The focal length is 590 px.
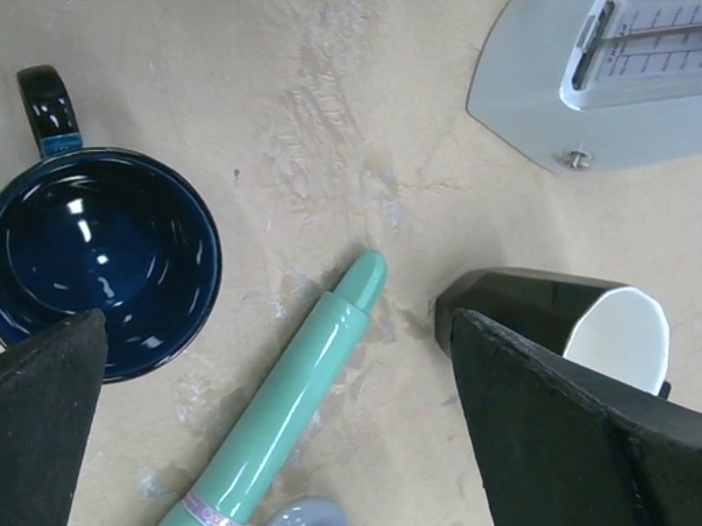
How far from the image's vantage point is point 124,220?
279 mm

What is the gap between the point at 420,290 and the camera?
0.392m

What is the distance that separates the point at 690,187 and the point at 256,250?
0.383 metres

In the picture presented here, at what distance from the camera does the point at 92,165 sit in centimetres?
20.9

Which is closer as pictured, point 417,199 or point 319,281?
point 319,281

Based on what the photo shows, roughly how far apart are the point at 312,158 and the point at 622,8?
19.0 cm

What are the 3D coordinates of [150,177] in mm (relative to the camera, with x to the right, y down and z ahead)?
(-76, -32, 216)

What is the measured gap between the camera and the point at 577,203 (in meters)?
0.453

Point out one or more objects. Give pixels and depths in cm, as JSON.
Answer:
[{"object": "navy ceramic mug", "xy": [98, 258], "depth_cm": 27.9}]

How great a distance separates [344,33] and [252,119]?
75mm

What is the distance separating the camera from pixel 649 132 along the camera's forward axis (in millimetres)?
343

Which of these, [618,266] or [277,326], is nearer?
[277,326]

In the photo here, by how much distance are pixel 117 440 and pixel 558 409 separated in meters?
0.271

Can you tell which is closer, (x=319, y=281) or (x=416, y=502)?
(x=319, y=281)

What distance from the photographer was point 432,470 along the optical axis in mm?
422

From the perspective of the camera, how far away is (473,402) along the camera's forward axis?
137 millimetres

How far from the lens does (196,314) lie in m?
0.233

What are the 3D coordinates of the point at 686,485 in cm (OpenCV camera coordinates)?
(3.6, 2.4, 6.8)
